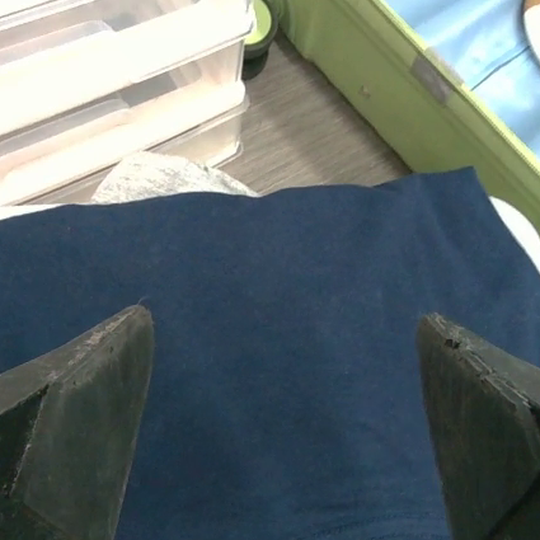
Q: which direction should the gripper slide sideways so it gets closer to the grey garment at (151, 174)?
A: left
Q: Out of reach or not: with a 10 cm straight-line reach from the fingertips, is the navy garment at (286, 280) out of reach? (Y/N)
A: N
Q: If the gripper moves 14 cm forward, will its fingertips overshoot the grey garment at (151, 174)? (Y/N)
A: Y
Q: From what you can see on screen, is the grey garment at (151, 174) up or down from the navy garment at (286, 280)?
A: up
